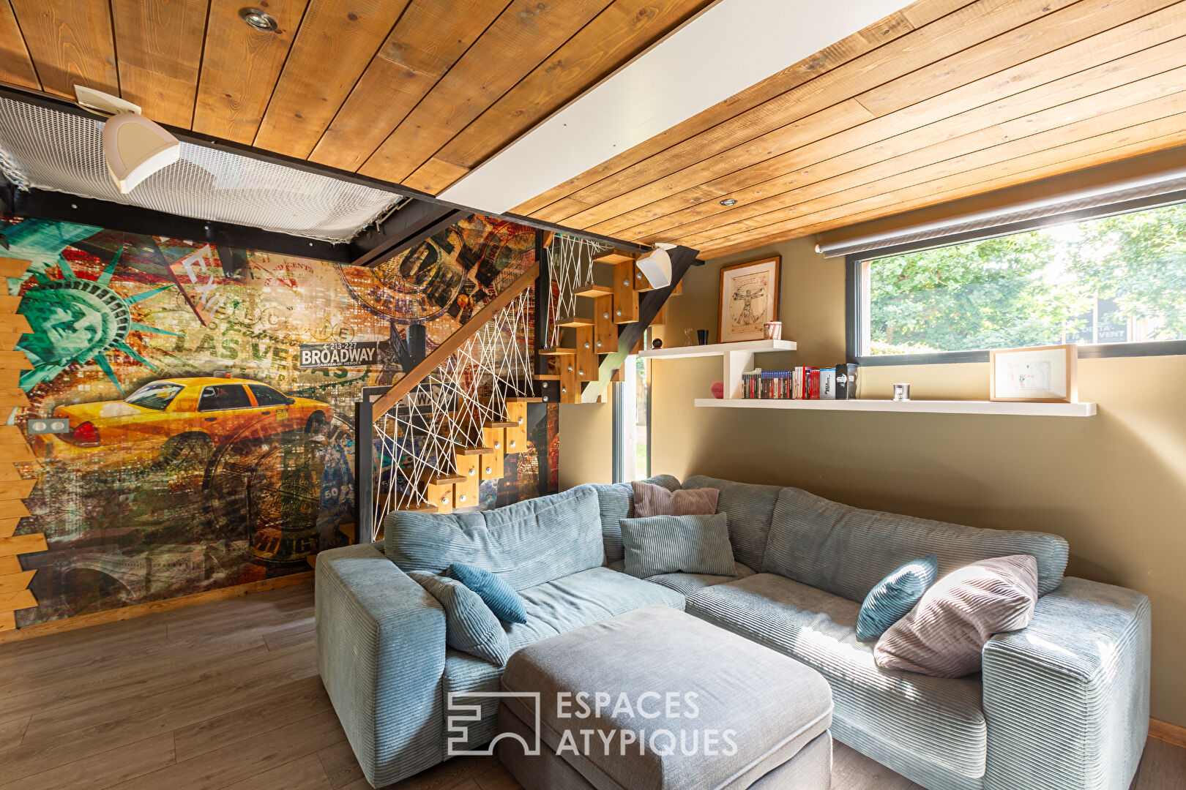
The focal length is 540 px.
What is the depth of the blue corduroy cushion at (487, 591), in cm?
227.9
